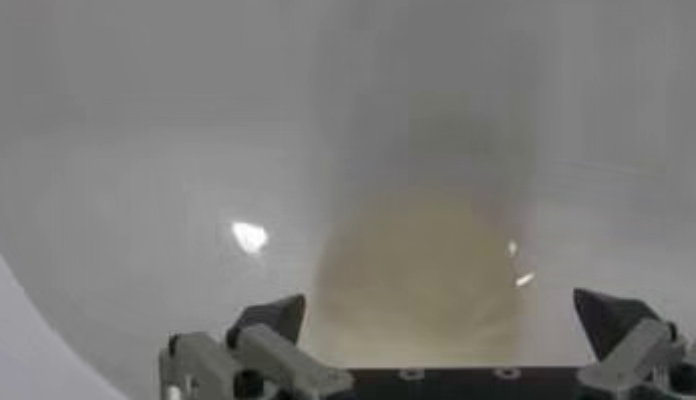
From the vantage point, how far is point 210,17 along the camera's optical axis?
24.1cm

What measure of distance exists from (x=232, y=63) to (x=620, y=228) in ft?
0.533

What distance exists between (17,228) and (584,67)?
21.4 cm

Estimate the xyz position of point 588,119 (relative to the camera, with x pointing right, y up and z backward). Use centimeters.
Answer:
(9.3, 3.1, -24.5)

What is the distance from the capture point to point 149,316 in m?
0.263

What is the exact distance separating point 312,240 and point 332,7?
0.089m

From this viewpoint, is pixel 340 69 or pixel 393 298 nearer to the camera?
pixel 340 69

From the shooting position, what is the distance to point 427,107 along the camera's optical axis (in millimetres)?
248

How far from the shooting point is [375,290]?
267mm

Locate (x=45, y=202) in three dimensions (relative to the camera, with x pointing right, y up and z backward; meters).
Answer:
(-0.108, 0.000, -0.250)

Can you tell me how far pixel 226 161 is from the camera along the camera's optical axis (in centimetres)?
25.4

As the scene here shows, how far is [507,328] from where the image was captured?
0.266 metres

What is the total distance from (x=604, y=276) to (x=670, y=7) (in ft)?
0.353

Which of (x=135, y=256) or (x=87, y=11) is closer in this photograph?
(x=87, y=11)

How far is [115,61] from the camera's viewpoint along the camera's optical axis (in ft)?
0.799

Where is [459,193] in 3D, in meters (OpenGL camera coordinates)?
(0.044, 0.002, -0.255)

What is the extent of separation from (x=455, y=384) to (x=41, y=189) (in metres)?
0.168

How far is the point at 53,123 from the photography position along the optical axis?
0.246 m

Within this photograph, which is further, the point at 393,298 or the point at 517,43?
the point at 393,298

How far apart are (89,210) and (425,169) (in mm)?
125

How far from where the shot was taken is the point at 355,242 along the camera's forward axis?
261mm
